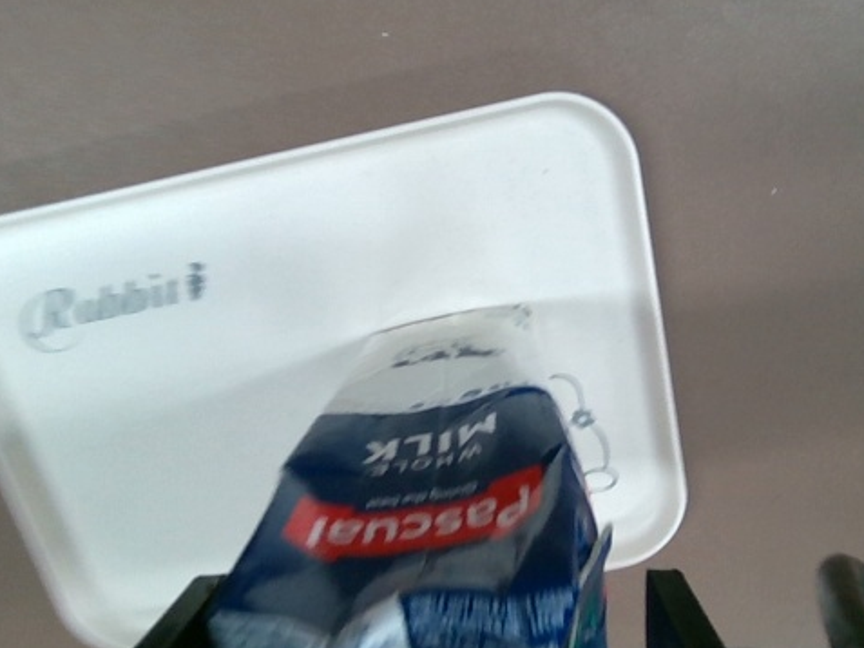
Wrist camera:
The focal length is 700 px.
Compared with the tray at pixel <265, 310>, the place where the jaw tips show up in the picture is lower.
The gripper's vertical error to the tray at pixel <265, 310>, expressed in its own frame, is 5.1 centimeters up.
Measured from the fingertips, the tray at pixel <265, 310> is 17.9 centimeters away.
